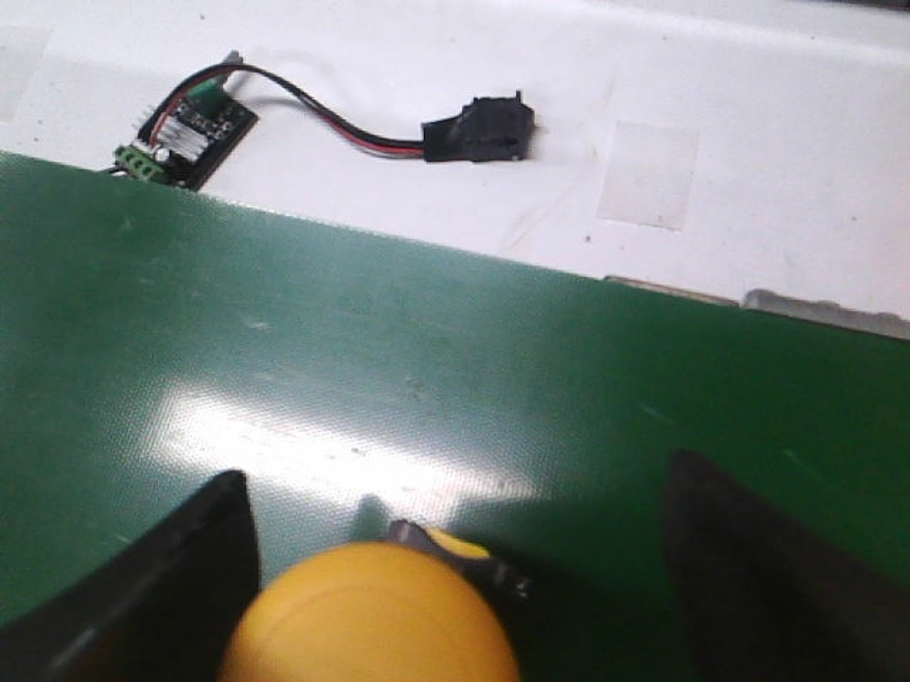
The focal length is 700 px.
How far does the yellow button near x=367, y=611 lie from the point of view of this shot? -> Around 8.3 centimetres.
Measure the sideways offset of the yellow button near x=367, y=611 from the jaws. -> 1.2 centimetres left.
